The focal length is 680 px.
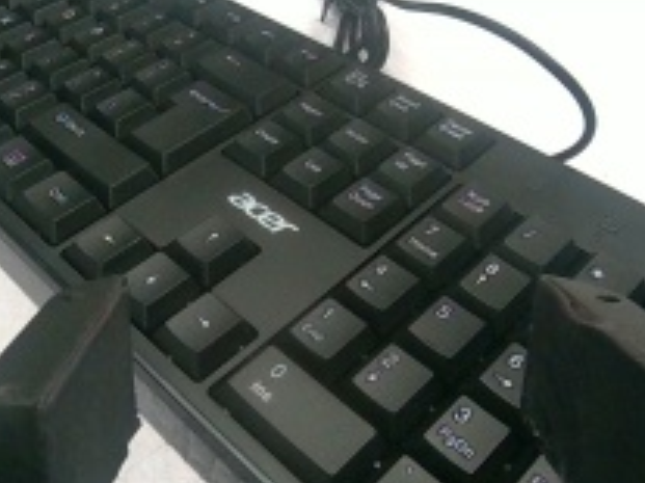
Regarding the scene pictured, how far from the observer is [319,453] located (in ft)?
0.437

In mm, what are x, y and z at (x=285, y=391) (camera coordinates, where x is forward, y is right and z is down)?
(144, -8, 32)

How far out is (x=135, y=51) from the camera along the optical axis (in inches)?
9.20

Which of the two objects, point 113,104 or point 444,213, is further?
point 113,104

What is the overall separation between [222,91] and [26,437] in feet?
0.567

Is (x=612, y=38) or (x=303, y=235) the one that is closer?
(x=303, y=235)

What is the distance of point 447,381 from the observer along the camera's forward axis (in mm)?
150

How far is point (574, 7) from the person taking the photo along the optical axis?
0.317 meters

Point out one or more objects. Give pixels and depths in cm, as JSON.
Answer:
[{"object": "keyboard", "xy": [126, 85], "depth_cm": 22.7}]

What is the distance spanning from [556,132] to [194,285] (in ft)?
0.483

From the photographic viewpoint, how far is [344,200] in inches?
7.26

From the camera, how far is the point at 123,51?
0.233 meters

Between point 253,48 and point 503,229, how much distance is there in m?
0.110

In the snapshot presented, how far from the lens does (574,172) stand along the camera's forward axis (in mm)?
199

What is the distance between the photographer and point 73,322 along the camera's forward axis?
8.4 centimetres

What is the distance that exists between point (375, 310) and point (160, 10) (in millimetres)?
160

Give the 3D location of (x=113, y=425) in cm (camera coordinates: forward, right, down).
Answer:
(8.6, -2.8, 2.4)

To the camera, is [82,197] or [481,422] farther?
[82,197]
